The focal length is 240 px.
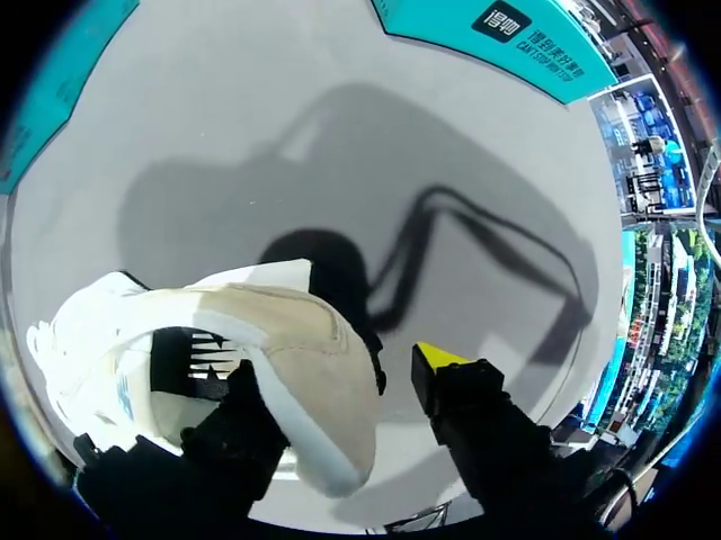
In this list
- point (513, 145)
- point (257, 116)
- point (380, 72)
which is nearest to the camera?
point (257, 116)

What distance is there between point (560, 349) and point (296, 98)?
0.414 meters

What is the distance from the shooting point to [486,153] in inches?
7.40

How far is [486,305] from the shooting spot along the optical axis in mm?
188

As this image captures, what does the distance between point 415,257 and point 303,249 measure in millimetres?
78

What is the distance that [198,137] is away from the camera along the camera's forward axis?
5.01 inches

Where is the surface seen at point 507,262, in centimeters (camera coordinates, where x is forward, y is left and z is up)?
(19.5, -13.2, -0.4)

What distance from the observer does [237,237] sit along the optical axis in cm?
13.9

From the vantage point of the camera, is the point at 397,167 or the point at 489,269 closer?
the point at 397,167

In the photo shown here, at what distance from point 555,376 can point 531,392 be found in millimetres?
66

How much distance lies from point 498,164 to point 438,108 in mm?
78

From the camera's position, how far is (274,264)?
0.473 ft

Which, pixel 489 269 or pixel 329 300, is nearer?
pixel 329 300

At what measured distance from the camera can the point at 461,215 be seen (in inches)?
7.08

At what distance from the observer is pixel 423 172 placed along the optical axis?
0.171m

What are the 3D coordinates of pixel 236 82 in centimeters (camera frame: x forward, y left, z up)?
(13.1, 10.4, 14.1)

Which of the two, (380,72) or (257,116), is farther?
(380,72)

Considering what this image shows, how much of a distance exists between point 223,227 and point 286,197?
4.7 centimetres

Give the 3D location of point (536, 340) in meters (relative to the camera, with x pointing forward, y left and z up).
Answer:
(0.212, -0.198, -0.094)

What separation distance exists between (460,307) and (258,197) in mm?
172

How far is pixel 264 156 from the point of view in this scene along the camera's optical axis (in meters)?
0.142

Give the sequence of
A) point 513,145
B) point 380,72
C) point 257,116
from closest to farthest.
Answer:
point 257,116 → point 380,72 → point 513,145

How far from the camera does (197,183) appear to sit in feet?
0.425
